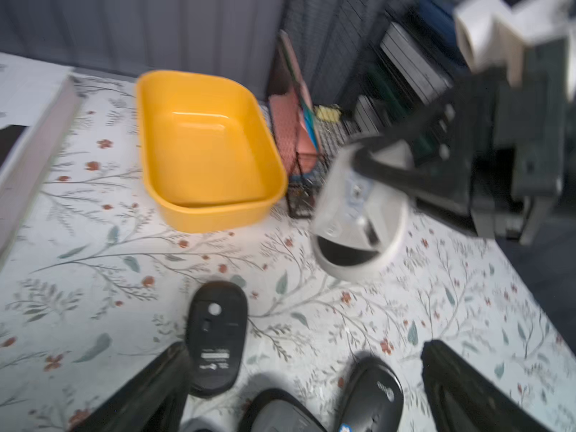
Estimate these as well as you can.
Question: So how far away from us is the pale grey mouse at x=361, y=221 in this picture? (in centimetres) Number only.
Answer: 14.9

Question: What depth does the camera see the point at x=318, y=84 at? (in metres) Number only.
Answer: 0.528

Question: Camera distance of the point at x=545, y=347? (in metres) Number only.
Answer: 0.377

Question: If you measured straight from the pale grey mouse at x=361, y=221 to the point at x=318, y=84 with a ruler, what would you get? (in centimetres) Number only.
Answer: 46.9

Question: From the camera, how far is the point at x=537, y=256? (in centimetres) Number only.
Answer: 46.8

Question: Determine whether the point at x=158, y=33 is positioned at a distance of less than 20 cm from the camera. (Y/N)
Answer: N

